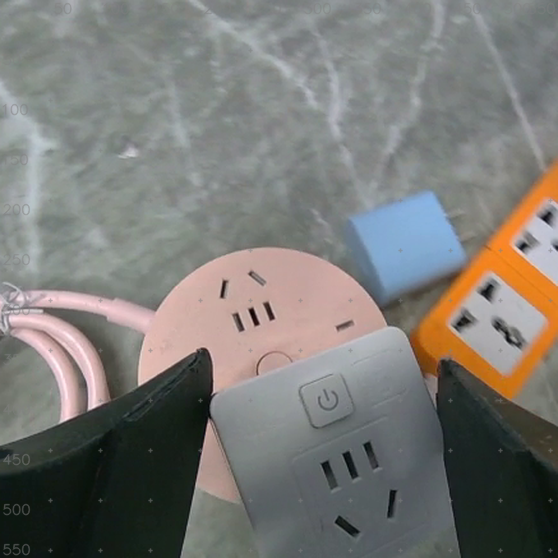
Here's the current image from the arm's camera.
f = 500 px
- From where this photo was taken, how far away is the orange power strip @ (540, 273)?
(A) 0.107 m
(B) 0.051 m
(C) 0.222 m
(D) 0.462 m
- (C)
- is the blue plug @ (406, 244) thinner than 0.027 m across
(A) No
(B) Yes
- (A)
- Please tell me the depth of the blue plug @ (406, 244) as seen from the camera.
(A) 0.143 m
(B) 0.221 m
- (B)
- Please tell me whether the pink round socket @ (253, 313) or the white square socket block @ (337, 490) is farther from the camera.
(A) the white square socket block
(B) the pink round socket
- (B)
